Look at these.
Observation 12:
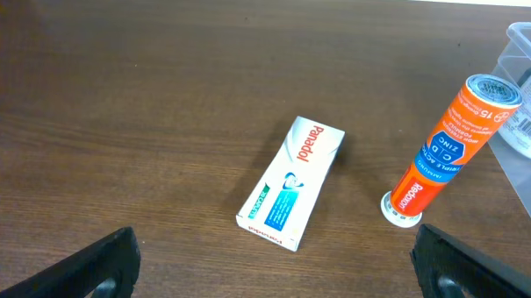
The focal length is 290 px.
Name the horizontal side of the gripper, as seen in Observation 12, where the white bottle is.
right
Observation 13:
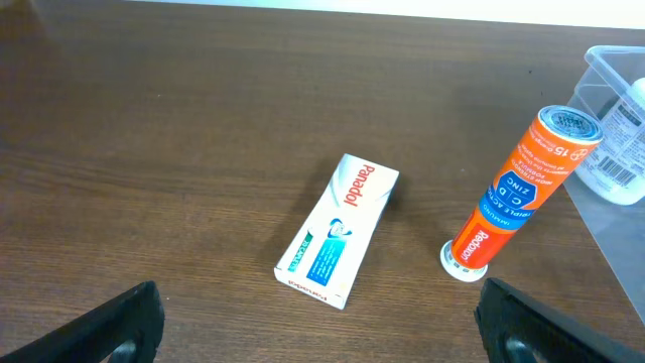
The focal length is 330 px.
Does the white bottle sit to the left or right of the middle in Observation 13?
right
